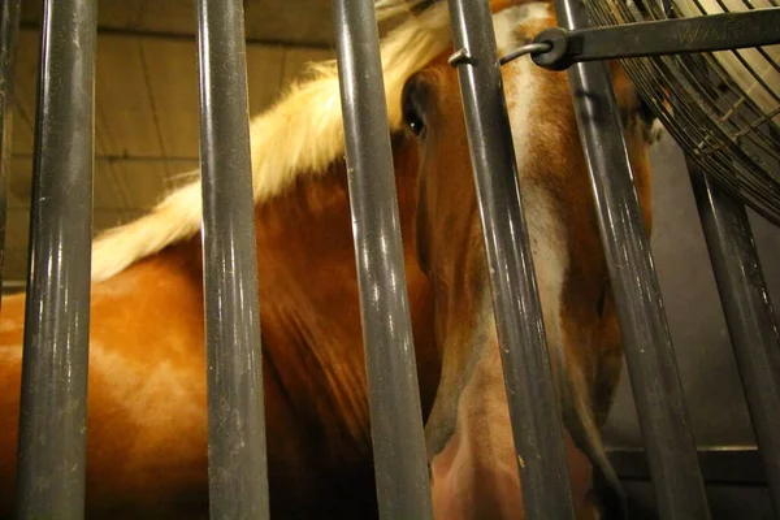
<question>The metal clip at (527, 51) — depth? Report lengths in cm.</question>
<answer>56.2</answer>
